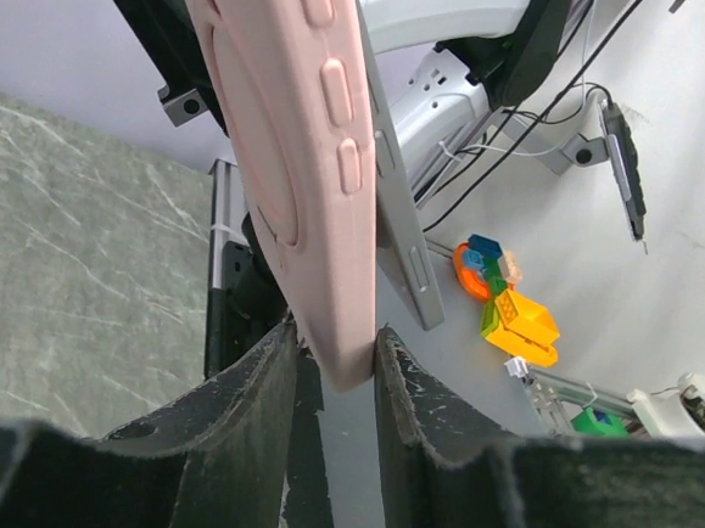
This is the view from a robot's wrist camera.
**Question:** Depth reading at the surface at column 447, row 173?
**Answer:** 81.4 centimeters.

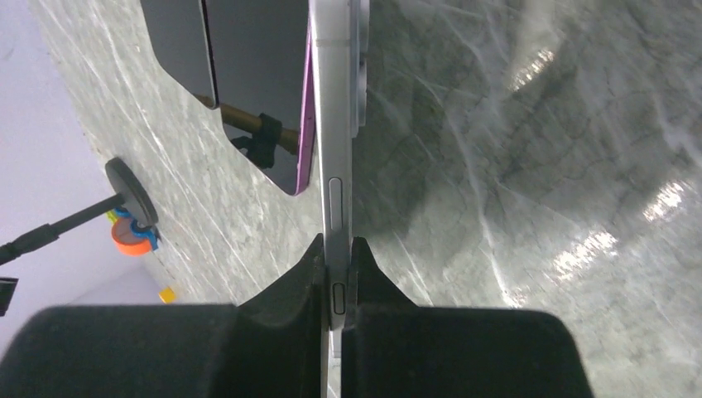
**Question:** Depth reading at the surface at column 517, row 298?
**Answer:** 14.1 centimeters.

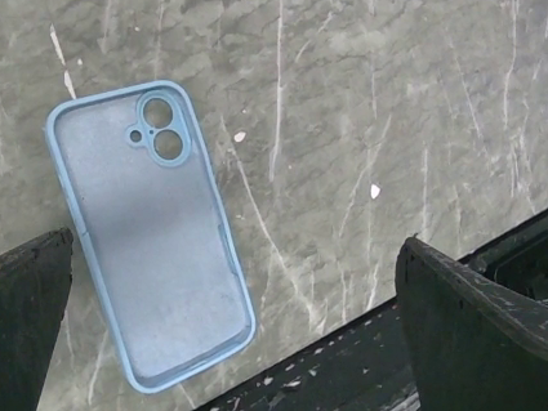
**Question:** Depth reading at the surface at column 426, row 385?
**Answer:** 12.6 centimeters.

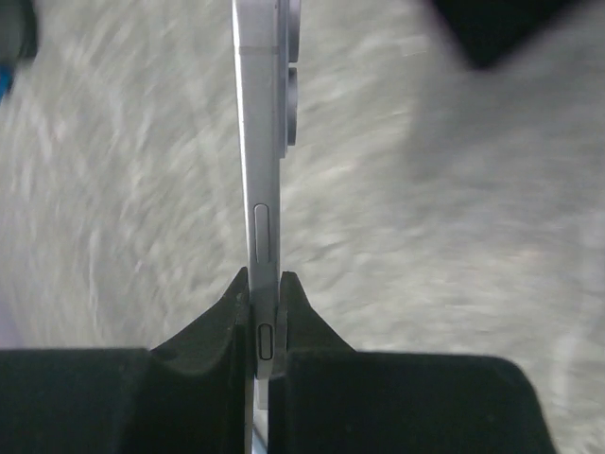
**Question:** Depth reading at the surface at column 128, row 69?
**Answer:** 31.8 centimeters.

